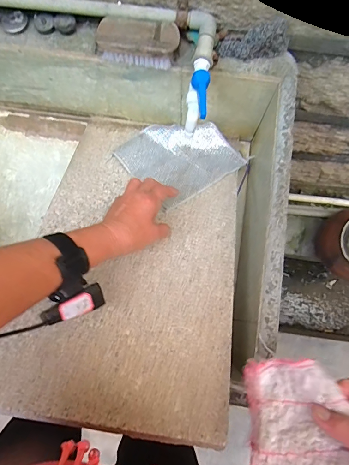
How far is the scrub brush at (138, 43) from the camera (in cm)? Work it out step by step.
Edges: (95, 36), (178, 45)
Actual size parallel to the image plane ≈ 13.3 cm
Size in pixels = √((178 − 95)² + (45 − 36)²) = 83 px
Focal length ≈ 340 px
Depth = focal length × actual size / size in pixels = 340 × 13.3 / 83 = 54.5 cm
